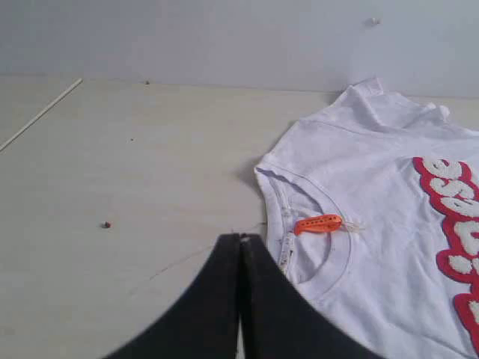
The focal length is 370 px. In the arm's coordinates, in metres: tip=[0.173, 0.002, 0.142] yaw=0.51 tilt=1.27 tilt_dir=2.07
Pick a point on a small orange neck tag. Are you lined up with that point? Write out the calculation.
Small orange neck tag: at (318, 223)
Where the gripper would land if lowered straight down: below the picture
Error right in the picture ≈ 0.082 m
Error up in the picture ≈ 0.180 m
Picture right, in the arm's axes = (cos(yaw), sin(yaw)) = (cos(0.51), sin(0.51)) = (0.873, 0.488)
Picture up, in the arm's axes = (-sin(yaw), cos(yaw)) = (-0.488, 0.873)
Move = error right * picture right + error up * picture up = 0.082 * (0.873, 0.488) + 0.180 * (-0.488, 0.873) = (-0.016, 0.197) m
Target = tip + move = (0.173, 0.002) + (-0.016, 0.197) = (0.157, 0.199) m
Length of the move = sqrt((-0.016)^2 + 0.197^2) = 0.198 m
Lined up (within 0.02 m)? 0.198 >= 0.02, so no
